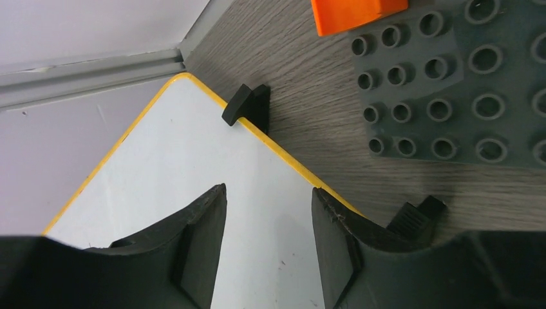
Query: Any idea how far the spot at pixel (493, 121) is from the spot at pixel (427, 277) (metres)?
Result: 0.082 m.
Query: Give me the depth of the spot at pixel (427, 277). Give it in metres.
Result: 0.044 m.
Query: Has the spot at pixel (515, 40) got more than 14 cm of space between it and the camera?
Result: No.
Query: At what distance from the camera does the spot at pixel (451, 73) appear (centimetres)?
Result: 10.3 cm.
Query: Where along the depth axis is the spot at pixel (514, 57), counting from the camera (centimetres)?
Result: 8.7 cm.
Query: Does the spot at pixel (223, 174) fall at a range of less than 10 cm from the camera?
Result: No.
